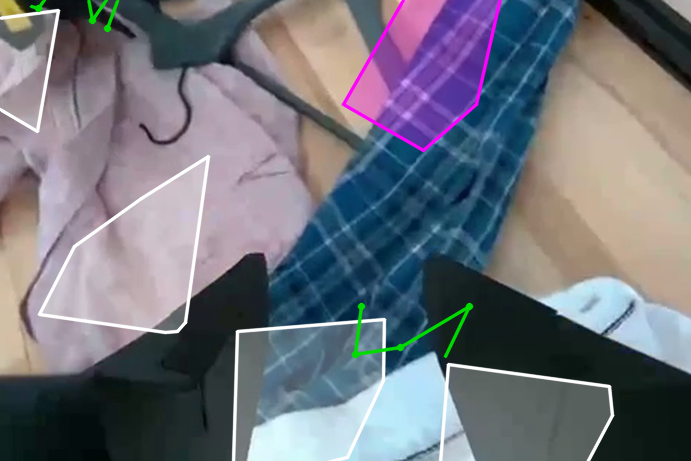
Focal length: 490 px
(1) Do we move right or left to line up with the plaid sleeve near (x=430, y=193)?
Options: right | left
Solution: right
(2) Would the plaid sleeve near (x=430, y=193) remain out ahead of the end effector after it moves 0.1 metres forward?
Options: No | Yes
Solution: Yes
